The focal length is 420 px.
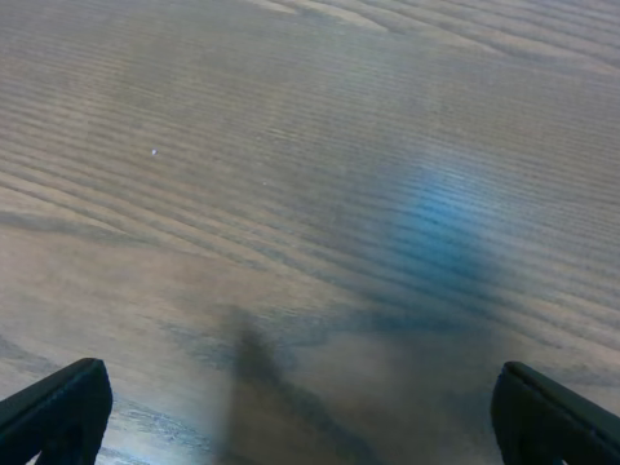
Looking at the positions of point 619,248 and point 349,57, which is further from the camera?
point 349,57

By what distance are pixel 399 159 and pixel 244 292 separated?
107 millimetres

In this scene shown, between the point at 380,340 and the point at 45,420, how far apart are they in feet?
0.435

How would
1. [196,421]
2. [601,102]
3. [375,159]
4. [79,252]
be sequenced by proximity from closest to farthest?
[196,421]
[79,252]
[375,159]
[601,102]

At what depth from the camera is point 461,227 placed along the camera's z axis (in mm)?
205

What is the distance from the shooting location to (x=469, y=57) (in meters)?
0.261

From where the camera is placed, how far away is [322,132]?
0.753ft

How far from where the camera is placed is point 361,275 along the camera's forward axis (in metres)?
0.192

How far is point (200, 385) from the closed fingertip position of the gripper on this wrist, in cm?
8.9

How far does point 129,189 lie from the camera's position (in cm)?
20.9

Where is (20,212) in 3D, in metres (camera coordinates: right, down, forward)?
(-0.143, -0.010, 0.200)

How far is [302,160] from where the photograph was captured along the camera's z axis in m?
0.220

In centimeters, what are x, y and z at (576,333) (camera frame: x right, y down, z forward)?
(11.6, 4.4, 18.4)

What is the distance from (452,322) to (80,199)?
0.186 metres

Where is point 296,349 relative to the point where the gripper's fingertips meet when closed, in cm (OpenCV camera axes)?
(-0.2, 1.5, 8.1)

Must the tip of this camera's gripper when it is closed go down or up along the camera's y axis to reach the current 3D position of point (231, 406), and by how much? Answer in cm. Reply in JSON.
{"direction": "down", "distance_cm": 3.5}

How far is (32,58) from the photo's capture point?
247 millimetres

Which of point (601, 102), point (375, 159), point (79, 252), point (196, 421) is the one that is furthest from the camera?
point (601, 102)

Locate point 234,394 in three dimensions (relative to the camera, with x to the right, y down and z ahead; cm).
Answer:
(-3.0, 6.5, 16.7)

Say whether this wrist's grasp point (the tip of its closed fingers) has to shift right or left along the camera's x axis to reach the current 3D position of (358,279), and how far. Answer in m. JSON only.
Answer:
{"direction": "right", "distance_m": 0.026}

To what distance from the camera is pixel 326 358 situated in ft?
0.575

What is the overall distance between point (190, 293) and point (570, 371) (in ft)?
0.541

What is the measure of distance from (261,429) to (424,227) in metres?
0.116

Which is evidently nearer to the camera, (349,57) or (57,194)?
(57,194)

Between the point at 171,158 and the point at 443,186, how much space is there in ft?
0.466

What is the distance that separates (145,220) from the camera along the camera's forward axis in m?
0.201

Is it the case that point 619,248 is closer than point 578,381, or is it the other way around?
point 578,381
